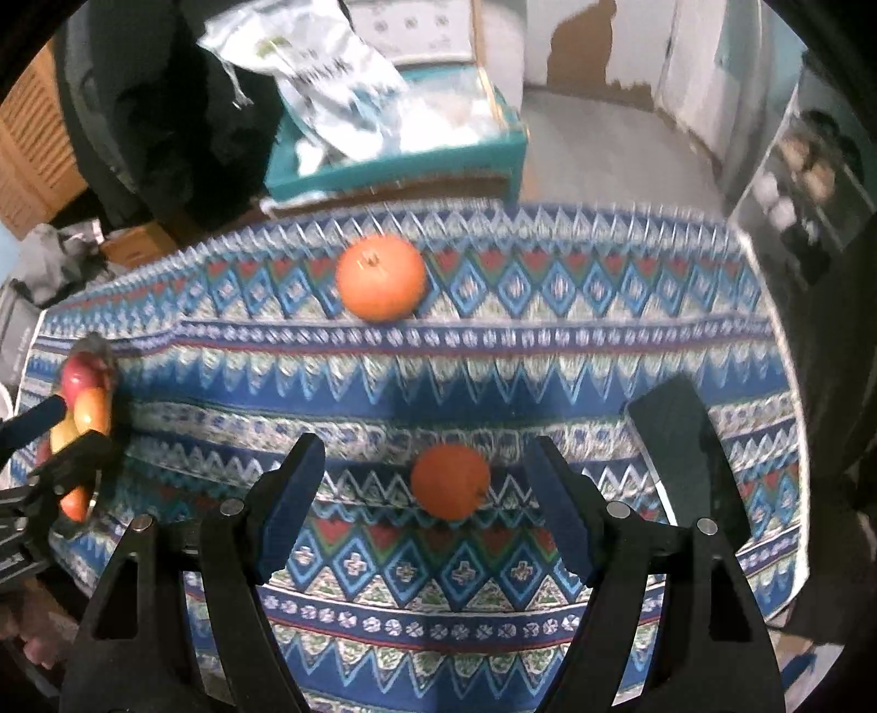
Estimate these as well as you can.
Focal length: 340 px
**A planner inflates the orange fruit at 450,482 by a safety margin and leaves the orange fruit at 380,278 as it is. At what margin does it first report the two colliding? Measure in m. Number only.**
0.091

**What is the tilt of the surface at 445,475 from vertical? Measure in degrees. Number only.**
77

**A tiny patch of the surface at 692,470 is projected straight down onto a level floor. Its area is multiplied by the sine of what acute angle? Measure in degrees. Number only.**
85

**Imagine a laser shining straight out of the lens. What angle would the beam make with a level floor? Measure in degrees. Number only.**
67

